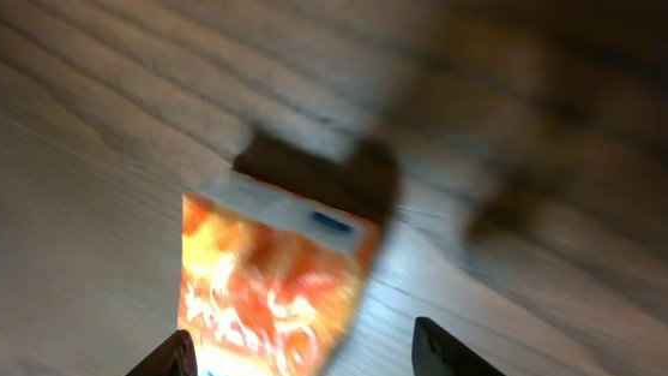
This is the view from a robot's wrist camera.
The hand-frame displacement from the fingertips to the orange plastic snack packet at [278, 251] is zero centimetres to the left, two centimetres up and two centimetres forward.
